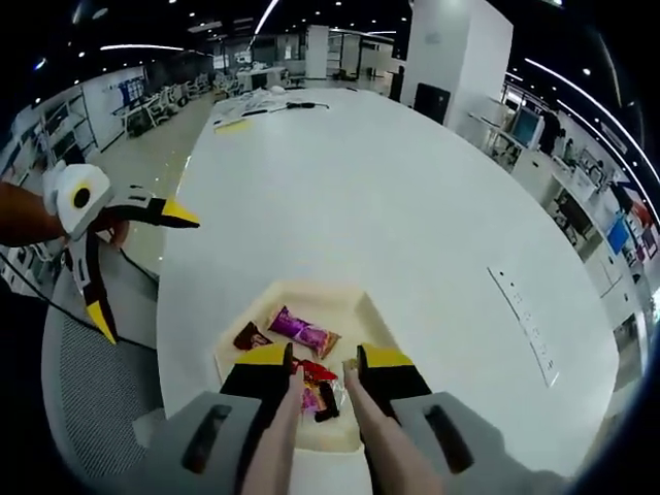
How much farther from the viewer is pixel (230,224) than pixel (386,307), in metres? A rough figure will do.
0.09
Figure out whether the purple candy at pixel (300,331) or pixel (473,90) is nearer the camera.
purple candy at pixel (300,331)
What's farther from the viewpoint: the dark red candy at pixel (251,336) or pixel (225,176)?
pixel (225,176)
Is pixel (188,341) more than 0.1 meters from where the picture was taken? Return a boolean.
True
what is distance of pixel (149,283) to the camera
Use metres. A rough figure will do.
0.28
